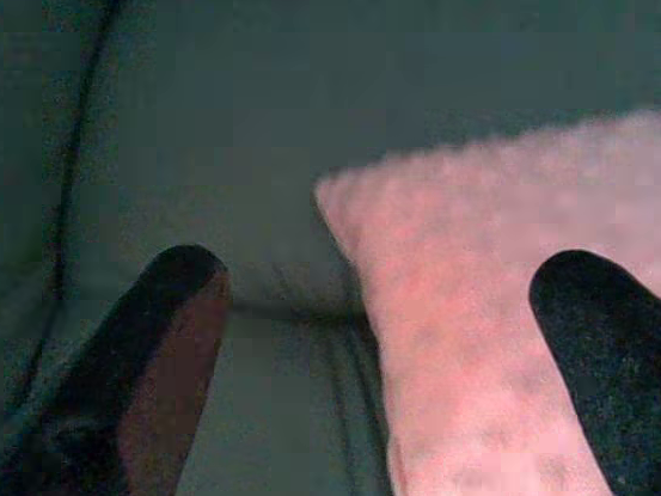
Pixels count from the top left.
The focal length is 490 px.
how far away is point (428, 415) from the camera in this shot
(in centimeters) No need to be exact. 18 cm
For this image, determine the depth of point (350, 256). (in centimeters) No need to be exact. 27 cm
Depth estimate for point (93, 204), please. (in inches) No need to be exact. 12 in
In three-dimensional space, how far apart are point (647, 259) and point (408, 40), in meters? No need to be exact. 0.22 m
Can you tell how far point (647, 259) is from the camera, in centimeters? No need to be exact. 17 cm
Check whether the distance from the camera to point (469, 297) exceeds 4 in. yes
